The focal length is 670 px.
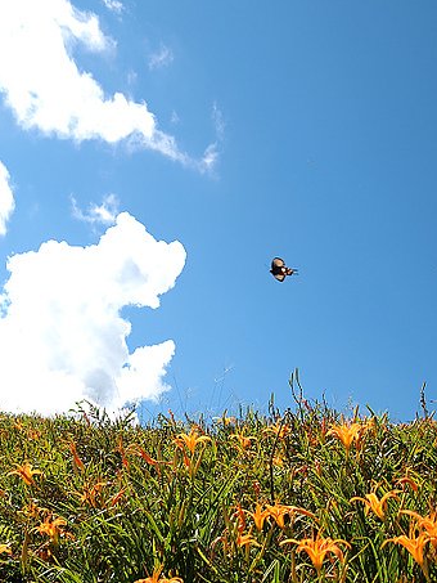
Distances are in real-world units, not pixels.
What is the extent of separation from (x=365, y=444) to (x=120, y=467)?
1890 millimetres

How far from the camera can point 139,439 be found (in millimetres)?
5350

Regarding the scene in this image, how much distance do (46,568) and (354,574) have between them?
1.43 meters

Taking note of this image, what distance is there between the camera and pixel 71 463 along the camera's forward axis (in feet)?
16.2

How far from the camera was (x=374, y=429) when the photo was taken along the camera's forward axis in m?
3.93

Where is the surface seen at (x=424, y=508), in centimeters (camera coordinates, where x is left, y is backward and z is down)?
(-89, -283, 94)

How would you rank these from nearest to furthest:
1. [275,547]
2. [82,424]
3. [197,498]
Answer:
[275,547] < [197,498] < [82,424]

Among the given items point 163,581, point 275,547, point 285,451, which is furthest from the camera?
point 285,451

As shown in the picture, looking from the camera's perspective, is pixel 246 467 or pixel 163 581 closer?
pixel 163 581

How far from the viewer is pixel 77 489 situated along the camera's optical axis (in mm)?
3876

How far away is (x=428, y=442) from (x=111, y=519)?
212 centimetres

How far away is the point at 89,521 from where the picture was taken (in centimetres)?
312

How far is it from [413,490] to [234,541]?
892mm

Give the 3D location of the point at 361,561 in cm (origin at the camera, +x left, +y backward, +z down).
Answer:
(-55, -250, 104)

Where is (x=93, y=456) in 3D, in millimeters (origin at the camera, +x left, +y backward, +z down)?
(998, -5264, 1314)

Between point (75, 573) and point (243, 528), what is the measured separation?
79cm

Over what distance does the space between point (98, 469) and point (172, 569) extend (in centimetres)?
182

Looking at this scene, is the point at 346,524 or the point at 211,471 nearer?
the point at 346,524

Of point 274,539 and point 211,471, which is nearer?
point 274,539

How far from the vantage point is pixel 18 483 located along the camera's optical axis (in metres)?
4.61

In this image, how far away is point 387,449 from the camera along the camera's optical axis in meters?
3.82

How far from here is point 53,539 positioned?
308 centimetres

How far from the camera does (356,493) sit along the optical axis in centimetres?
310
